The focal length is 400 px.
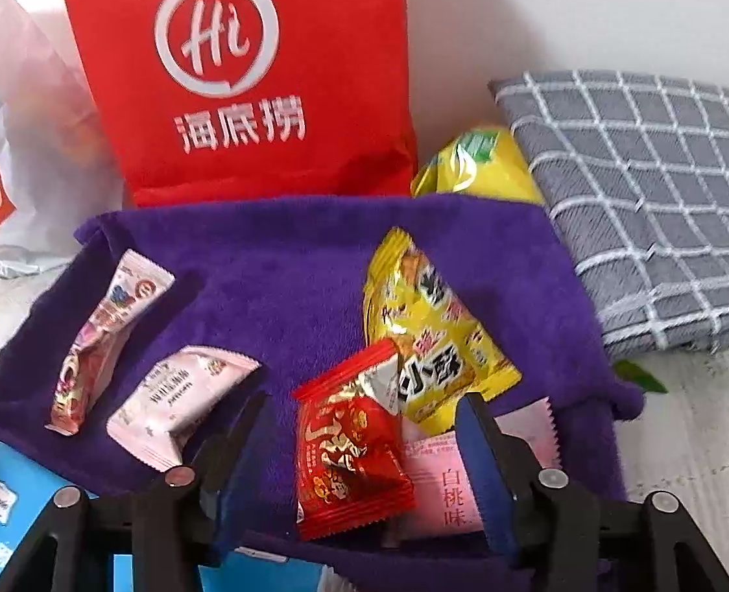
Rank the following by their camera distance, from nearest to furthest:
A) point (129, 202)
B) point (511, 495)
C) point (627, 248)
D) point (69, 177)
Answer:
1. point (511, 495)
2. point (627, 248)
3. point (69, 177)
4. point (129, 202)

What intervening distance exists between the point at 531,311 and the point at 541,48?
245mm

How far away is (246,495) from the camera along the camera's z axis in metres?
0.083

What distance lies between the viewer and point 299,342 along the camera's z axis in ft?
0.695

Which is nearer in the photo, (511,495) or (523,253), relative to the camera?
(511,495)

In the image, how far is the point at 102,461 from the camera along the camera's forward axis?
6.26 inches

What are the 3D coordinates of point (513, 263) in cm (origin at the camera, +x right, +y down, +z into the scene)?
(8.5, -1.9, 21.7)

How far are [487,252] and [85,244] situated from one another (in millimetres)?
294

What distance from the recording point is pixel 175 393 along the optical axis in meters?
0.171

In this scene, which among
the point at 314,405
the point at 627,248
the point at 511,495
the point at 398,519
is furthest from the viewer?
the point at 627,248

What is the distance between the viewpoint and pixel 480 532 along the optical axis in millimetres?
129

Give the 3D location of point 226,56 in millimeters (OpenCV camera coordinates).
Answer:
(-84, -146, 202)

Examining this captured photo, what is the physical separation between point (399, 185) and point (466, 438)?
0.195 m

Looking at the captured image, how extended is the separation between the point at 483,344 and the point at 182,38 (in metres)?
0.249

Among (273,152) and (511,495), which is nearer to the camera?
(511,495)

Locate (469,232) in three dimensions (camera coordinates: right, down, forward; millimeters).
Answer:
(64, -39, 237)

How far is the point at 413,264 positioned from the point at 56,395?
8.39 inches

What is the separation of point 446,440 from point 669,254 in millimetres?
174

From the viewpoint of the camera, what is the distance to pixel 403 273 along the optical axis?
0.159 meters

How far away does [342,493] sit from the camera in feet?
0.426

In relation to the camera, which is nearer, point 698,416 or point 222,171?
point 698,416

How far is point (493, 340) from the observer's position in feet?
0.659

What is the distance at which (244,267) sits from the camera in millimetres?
263
